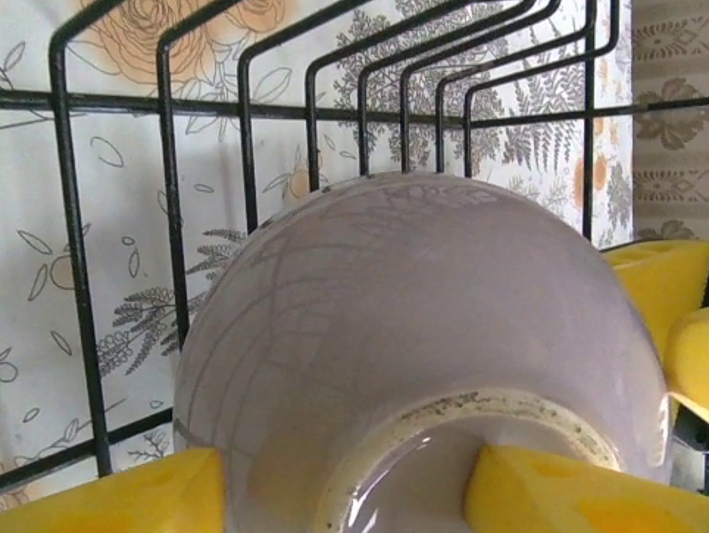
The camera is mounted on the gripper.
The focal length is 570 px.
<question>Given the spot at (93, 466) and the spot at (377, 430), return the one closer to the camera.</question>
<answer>the spot at (377, 430)</answer>
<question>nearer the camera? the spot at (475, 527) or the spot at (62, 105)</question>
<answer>the spot at (475, 527)</answer>
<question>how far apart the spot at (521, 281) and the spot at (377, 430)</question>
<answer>0.036 meters</answer>
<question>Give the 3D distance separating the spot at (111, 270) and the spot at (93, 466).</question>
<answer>0.055 meters</answer>
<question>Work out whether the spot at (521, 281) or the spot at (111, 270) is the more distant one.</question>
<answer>the spot at (111, 270)</answer>
